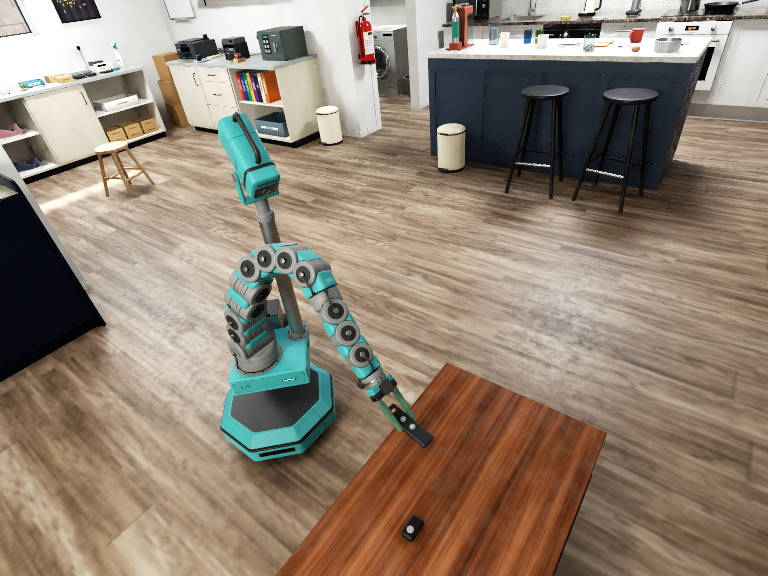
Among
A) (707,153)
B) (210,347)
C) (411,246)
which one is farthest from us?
(707,153)

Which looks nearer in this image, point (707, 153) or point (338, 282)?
point (338, 282)

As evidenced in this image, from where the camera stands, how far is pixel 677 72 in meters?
2.847

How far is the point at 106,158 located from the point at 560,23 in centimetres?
548.9

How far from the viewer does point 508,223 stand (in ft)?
10.192

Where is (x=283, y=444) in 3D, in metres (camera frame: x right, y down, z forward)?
(-0.388, 0.604, 1.675)

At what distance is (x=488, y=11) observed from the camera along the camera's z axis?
5.233 meters

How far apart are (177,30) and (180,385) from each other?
5856 mm

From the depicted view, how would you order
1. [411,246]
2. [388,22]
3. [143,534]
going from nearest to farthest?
1. [143,534]
2. [411,246]
3. [388,22]

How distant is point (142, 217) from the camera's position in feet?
12.462

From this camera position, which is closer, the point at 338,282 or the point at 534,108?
the point at 338,282

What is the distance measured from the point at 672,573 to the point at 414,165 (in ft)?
11.670

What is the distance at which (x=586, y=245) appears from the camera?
2786mm

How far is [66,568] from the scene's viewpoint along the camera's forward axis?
1.495 metres

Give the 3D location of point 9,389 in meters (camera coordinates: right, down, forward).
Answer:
(-1.925, 0.522, 2.230)

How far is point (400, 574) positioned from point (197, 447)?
1.173 metres

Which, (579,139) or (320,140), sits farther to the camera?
(320,140)

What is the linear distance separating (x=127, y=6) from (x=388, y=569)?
23.095ft

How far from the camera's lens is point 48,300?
7.579 feet

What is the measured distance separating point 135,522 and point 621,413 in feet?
6.336

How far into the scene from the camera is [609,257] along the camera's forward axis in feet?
8.716

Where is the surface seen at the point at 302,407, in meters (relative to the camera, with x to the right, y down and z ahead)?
(-0.330, 0.484, 1.755)

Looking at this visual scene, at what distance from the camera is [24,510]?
1683mm
